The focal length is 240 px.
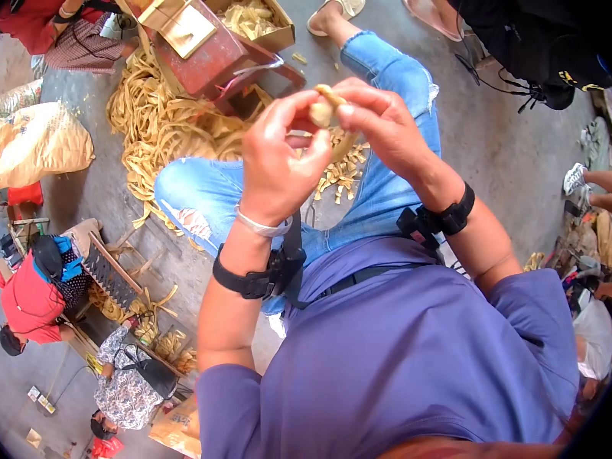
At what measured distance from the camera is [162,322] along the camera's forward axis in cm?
120.4

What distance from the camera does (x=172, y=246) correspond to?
958 mm

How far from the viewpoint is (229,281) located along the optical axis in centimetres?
23.1

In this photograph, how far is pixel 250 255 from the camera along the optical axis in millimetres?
220

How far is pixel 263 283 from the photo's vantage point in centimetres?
24.1

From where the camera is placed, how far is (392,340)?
0.18 m

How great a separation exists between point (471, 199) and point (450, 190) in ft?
0.12

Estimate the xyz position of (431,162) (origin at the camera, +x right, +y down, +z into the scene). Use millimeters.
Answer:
(132, -68, 212)

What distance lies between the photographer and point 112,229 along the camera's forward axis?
3.170 ft

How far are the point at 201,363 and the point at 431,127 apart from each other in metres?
0.52

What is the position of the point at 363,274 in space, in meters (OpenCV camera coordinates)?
(0.085, 0.065, 0.334)

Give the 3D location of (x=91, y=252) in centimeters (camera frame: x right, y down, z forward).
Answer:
(-89.5, 10.4, 67.7)

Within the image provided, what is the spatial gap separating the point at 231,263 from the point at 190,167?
0.20 metres

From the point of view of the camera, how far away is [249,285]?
23.6cm

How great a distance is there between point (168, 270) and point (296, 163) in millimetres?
1137

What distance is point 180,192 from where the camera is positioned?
323 mm

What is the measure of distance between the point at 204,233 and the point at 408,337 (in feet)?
1.05
